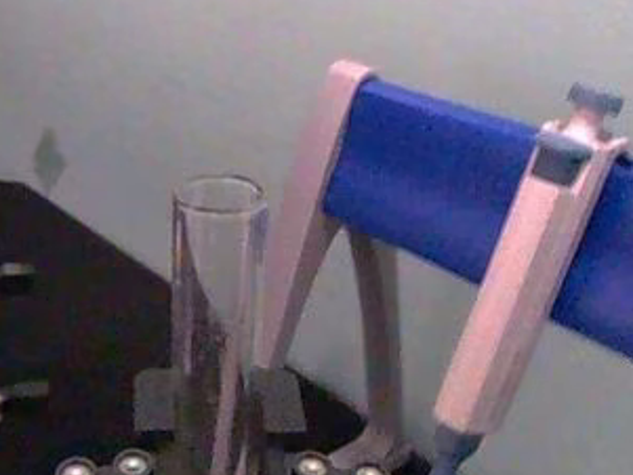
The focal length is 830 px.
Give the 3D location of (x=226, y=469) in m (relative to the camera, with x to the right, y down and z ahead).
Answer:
(-0.016, 0.040, 0.149)

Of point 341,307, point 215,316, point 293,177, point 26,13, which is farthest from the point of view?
point 26,13

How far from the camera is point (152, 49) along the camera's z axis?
2.259ft

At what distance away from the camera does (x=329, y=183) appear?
413 millimetres

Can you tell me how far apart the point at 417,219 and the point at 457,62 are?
0.146 metres

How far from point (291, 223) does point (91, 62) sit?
1.393ft

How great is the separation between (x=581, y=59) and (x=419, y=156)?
0.385ft

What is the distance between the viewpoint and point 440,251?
0.373 m

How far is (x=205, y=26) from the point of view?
635mm

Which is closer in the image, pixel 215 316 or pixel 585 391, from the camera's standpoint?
pixel 215 316

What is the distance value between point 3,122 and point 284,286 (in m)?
0.623

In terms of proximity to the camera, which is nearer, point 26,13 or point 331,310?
point 331,310

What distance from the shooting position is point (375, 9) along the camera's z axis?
0.518 metres

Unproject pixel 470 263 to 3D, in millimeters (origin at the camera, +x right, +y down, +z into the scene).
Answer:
(62, 10, 364)

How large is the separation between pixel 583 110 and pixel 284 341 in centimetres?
19.4

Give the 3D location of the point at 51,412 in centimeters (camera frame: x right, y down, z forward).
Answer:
(-18.2, 12.1, 56.5)

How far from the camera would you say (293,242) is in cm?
42.1

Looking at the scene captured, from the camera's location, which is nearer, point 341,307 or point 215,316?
point 215,316

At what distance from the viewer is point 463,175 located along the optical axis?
0.366m

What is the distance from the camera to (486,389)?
331 millimetres

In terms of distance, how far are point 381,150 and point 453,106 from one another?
3.9 centimetres

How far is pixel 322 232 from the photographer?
42.4 cm

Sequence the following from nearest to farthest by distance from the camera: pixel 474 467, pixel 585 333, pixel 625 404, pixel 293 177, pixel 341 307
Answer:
pixel 585 333, pixel 293 177, pixel 625 404, pixel 474 467, pixel 341 307
